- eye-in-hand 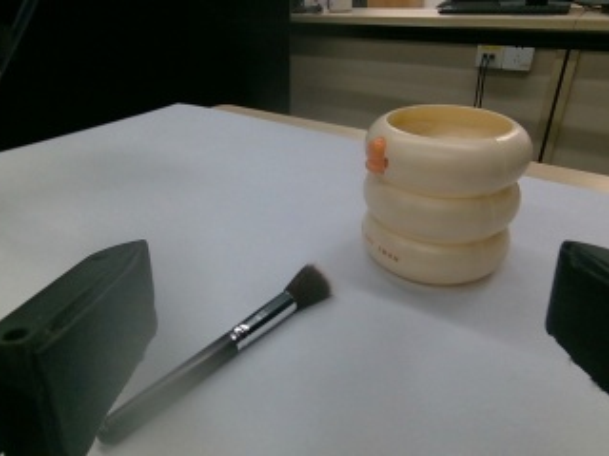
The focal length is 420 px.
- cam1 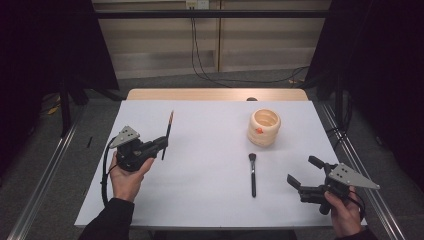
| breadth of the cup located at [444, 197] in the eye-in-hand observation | 0.096 meters |
